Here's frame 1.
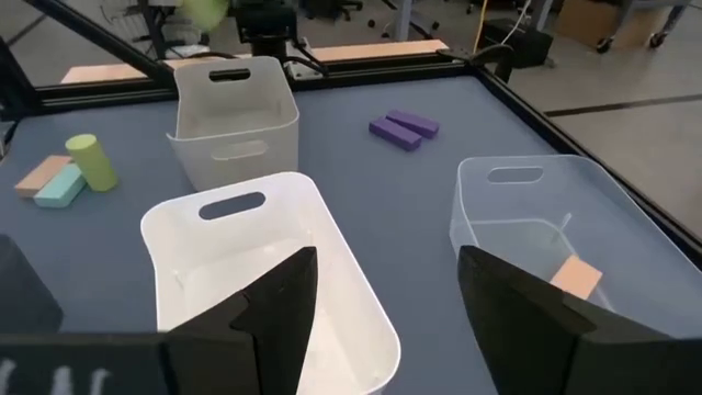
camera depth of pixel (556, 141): 488 millimetres.
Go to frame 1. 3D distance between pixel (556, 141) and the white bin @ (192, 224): 470 millimetres.
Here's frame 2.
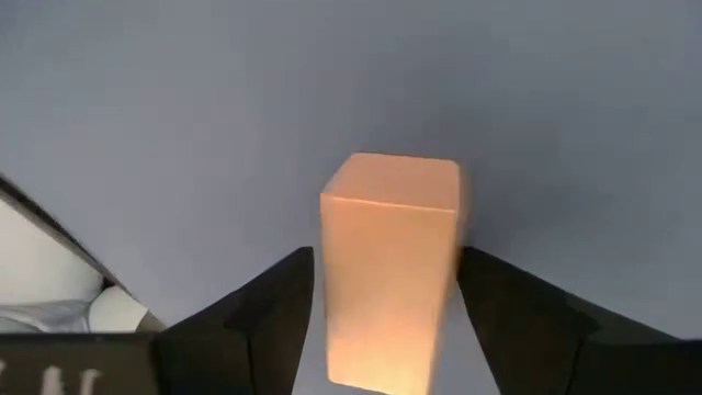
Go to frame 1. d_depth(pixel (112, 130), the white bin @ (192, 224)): 190 millimetres.
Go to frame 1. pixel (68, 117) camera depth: 503 millimetres.
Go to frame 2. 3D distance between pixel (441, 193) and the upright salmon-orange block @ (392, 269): 22 millimetres.
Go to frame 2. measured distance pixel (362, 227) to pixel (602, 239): 68 millimetres.
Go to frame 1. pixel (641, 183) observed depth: 1713 millimetres.
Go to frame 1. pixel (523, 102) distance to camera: 549 millimetres.
